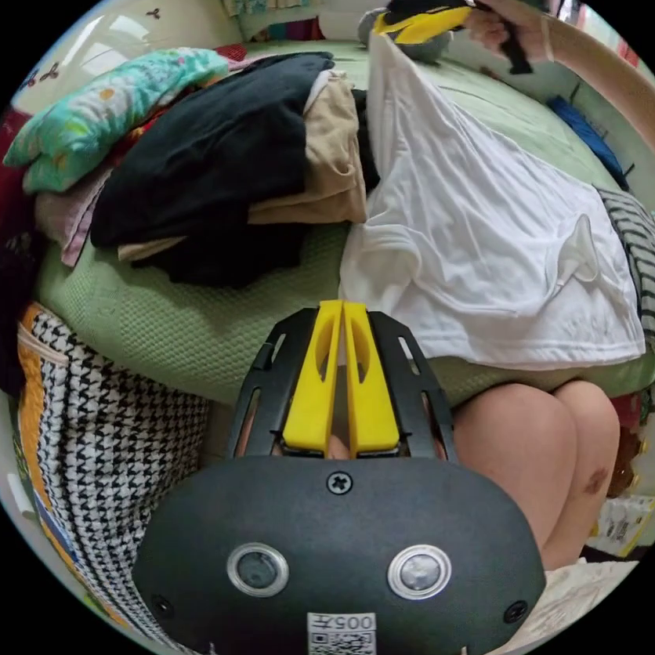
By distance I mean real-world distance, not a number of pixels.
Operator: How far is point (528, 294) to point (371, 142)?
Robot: about 23.5 cm
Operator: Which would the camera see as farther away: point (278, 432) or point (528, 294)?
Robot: point (528, 294)
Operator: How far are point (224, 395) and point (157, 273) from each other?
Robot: about 15.1 cm
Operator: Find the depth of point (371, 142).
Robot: about 18.1 cm
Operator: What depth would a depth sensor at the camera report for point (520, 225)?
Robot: about 17.9 cm
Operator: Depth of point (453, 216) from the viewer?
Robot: about 18.6 cm
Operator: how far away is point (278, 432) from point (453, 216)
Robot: about 24.0 cm
